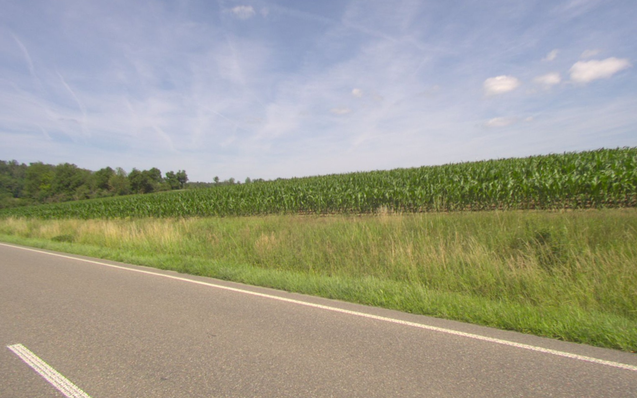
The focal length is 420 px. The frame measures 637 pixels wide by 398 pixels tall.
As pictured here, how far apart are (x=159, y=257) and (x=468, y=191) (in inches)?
358

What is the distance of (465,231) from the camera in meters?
9.56

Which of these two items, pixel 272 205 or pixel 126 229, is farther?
pixel 126 229

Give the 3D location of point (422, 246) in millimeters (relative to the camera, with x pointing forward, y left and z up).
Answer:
(9364, -2350, -1047)

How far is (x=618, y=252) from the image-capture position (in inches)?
277

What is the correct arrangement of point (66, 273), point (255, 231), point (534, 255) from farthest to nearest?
point (255, 231) → point (66, 273) → point (534, 255)

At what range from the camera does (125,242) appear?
1707cm

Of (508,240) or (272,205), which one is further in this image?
(272,205)

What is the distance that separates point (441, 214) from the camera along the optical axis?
11.5 metres

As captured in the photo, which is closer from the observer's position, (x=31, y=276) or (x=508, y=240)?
(x=508, y=240)

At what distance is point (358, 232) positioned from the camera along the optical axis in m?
10.8

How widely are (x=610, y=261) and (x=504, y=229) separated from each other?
221 centimetres

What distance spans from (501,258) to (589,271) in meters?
1.66

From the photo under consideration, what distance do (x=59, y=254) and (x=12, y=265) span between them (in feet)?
10.9

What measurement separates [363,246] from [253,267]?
307 centimetres

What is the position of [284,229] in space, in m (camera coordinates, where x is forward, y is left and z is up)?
(13.34, 1.08, -0.95)

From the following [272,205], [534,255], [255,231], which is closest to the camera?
[534,255]

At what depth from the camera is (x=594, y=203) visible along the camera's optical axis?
35.4ft

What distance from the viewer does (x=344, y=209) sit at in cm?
1442

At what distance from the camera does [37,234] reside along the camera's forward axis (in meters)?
24.3

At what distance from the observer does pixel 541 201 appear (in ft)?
36.4

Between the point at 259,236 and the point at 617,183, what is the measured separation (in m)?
9.79

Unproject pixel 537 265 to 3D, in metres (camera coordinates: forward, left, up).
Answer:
(7.04, -3.73, -1.11)
